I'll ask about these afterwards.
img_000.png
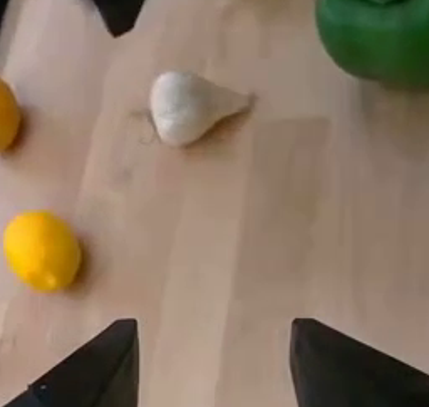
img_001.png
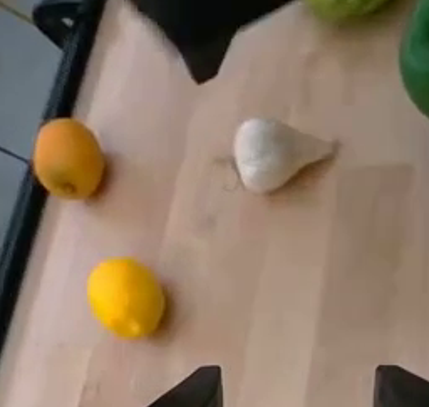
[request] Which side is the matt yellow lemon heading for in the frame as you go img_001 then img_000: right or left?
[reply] left
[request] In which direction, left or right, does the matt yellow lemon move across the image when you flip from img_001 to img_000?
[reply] left
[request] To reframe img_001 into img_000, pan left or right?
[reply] right
